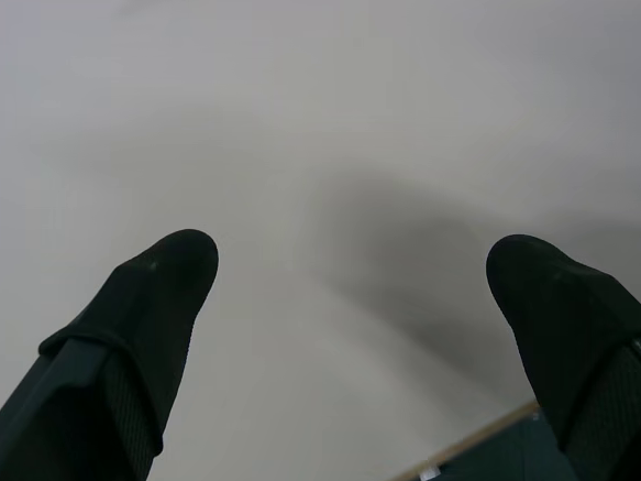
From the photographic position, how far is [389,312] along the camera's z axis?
118 millimetres

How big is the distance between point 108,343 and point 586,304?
0.237 ft

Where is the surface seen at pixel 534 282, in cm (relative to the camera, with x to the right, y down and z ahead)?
(4.1, 0.8, 8.3)

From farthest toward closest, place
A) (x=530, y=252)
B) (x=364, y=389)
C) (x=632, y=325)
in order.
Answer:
1. (x=364, y=389)
2. (x=530, y=252)
3. (x=632, y=325)

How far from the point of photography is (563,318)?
2.89 inches

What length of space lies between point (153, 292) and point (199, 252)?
2.5cm

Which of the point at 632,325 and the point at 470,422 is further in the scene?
the point at 470,422

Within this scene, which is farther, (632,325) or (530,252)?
(530,252)

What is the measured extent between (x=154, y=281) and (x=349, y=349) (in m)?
0.06

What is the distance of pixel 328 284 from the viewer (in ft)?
0.41

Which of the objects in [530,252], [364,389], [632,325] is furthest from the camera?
[364,389]

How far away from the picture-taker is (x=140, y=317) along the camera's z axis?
6.6 cm

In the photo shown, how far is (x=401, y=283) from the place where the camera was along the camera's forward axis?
12.0 centimetres

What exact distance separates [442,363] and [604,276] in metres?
0.05

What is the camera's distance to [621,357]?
0.06 meters

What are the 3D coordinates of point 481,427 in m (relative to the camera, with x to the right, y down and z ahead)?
(0.039, 0.046, 0.106)

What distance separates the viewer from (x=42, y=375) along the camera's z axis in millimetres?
60

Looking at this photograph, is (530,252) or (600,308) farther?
(530,252)

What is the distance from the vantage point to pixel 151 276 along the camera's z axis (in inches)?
2.87

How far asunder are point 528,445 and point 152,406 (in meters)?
0.09

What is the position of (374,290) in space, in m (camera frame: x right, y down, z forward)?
(0.015, 0.014, 0.122)

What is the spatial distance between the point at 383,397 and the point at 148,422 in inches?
2.36

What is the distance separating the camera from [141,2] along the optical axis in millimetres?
268
